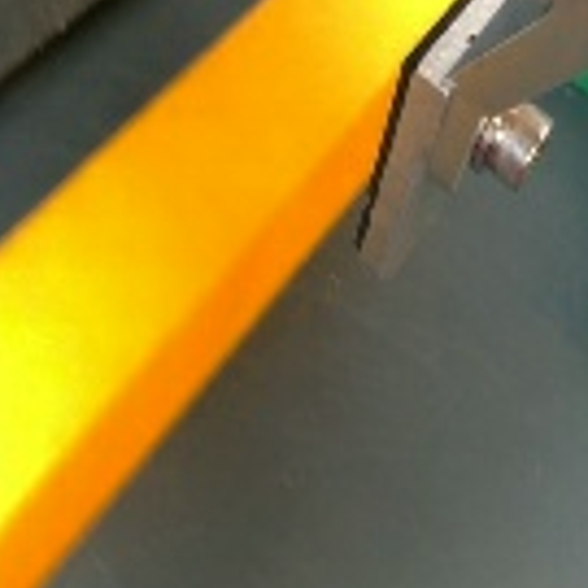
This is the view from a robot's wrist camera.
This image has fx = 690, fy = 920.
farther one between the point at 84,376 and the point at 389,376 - the point at 389,376
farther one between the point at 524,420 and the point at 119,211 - the point at 524,420
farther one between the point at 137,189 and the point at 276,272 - the point at 276,272
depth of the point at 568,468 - 7 in
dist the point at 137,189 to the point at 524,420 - 4 in
